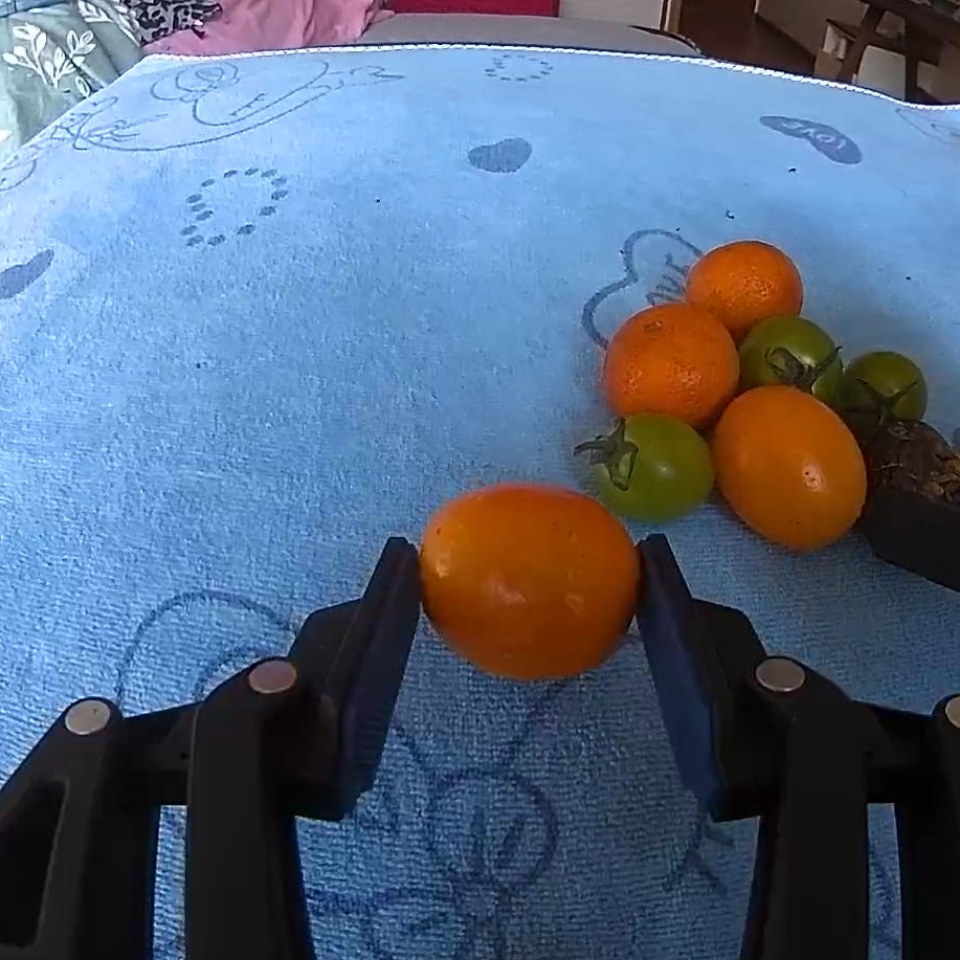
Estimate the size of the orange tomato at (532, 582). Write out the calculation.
Physical span ~ 3.9 cm
Opposite edges: (421, 582), (641, 582)
Span in pixels = 641 - 421 = 220 px
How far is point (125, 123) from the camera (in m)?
0.332
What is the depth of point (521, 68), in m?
0.428
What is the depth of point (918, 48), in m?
2.145
